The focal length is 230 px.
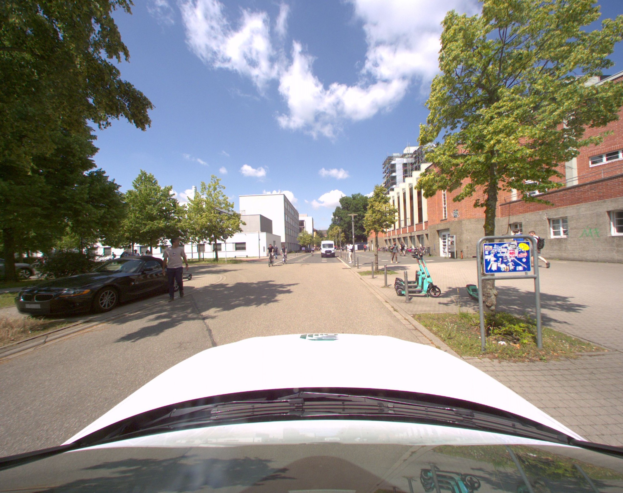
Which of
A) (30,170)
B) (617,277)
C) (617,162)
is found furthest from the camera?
(617,162)

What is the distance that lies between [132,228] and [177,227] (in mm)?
3913

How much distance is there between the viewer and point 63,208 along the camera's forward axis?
11311mm

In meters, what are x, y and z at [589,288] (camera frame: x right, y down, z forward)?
(7.48, 1.16, 6.37)

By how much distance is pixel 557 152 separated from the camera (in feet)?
9.35

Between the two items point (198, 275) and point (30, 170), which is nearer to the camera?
point (30, 170)

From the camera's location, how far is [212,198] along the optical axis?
2432cm

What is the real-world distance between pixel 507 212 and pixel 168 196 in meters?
31.1

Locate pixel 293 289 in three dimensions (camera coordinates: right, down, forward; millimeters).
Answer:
(-802, 1550, 8333)

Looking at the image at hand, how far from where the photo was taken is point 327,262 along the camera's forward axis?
2278 centimetres

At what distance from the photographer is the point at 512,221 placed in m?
17.0

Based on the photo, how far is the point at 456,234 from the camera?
19.0 meters

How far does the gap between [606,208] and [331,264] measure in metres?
15.8

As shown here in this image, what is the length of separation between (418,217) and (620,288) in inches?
1087

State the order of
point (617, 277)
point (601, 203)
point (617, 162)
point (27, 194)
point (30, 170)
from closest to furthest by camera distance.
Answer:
point (30, 170)
point (617, 277)
point (27, 194)
point (601, 203)
point (617, 162)

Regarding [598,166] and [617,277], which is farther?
[598,166]

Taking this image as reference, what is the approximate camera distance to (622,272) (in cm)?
837

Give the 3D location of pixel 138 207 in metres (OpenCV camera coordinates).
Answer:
(-19.16, -4.01, 25.16)

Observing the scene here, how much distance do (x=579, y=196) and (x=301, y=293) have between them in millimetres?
15946

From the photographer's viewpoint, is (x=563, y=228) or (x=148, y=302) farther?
(x=563, y=228)

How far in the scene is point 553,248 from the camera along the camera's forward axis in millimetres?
14001

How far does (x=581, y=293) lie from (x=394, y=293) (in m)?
4.47

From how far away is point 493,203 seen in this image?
3967 mm
